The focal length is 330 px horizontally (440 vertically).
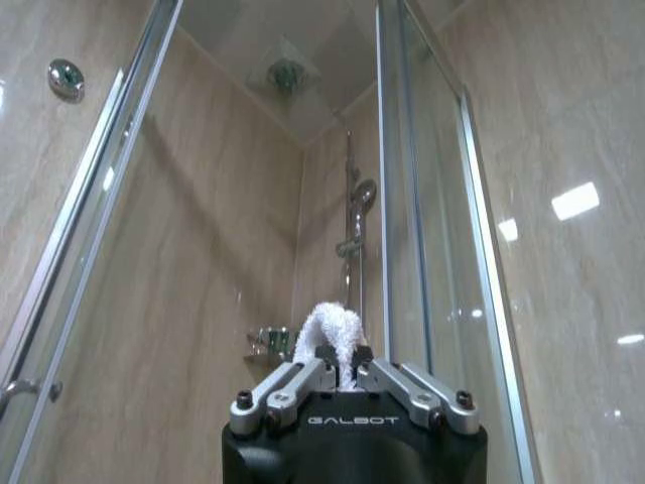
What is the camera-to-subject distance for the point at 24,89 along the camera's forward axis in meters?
0.972

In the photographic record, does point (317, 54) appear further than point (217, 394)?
Yes

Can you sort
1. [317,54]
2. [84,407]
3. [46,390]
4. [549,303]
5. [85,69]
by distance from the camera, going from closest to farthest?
[46,390] → [549,303] → [84,407] → [85,69] → [317,54]

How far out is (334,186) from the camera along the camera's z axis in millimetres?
1571

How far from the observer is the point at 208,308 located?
4.021 feet

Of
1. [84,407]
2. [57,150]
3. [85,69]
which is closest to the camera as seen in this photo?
[84,407]

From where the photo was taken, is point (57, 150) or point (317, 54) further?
point (317, 54)

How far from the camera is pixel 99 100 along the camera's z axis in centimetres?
111.6

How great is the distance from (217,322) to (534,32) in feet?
4.341

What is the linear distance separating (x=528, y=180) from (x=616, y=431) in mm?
499

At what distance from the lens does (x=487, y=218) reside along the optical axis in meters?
0.945

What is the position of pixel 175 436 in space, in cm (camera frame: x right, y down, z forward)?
(-47.2, 44.8, 103.8)

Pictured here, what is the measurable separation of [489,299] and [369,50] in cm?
98.9

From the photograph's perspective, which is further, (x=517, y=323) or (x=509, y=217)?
(x=509, y=217)

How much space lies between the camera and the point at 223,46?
4.852 ft

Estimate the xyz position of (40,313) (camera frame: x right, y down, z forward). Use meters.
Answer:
(-0.726, 0.125, 0.837)

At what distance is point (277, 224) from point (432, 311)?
1.048 metres

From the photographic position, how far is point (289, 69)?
5.034ft

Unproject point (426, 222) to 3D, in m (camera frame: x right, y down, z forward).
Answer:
(0.233, -0.044, 0.743)

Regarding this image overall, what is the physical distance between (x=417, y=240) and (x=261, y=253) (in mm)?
921

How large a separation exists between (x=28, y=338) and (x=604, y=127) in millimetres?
1493

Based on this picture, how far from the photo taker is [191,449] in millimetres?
1064

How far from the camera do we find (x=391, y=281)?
0.564m
